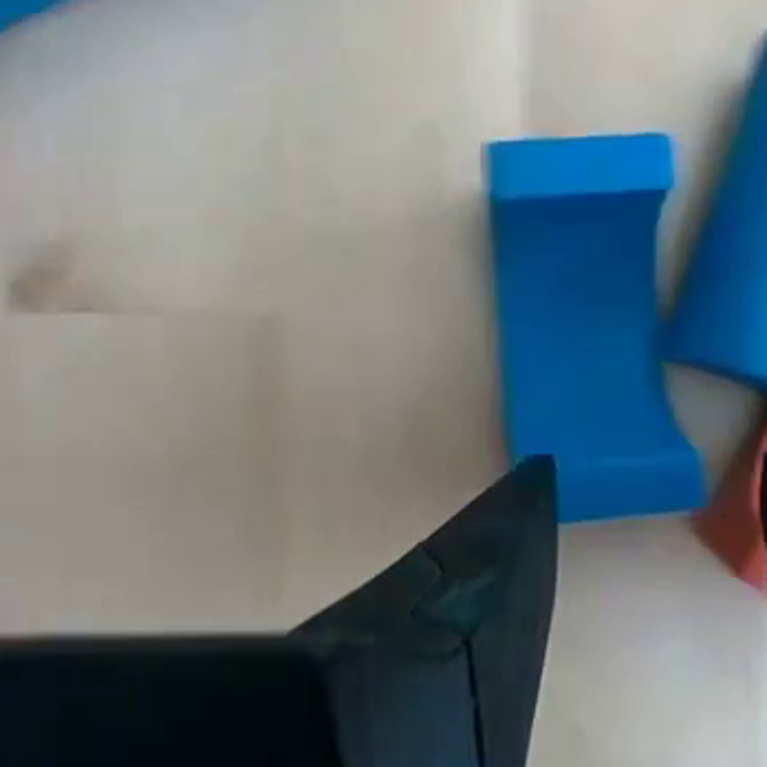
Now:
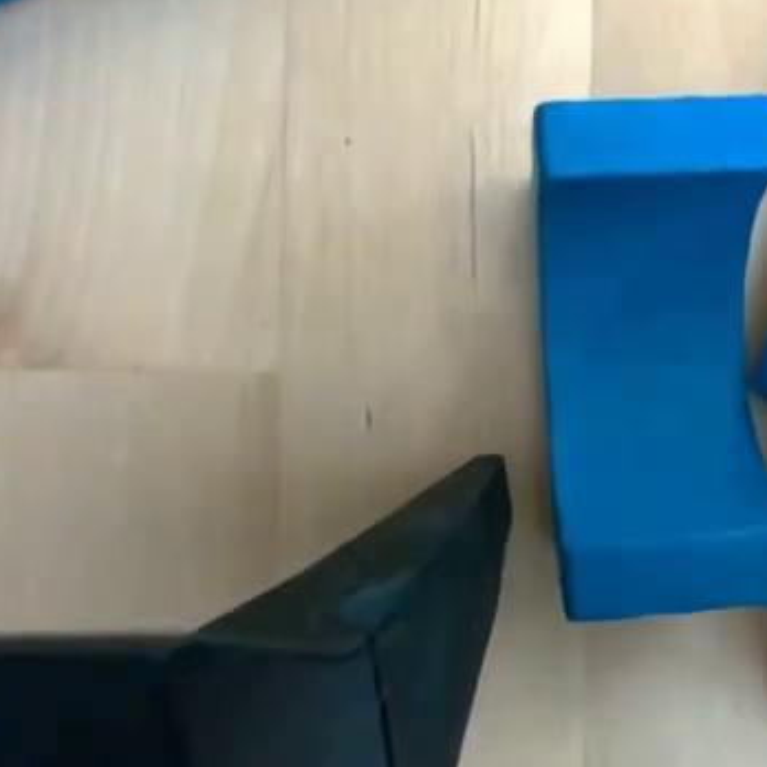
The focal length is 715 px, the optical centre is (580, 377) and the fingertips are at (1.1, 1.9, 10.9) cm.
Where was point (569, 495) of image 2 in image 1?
[523, 434]
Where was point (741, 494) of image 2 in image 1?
[654, 432]
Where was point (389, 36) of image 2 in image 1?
[360, 49]
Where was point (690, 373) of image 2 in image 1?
[613, 341]
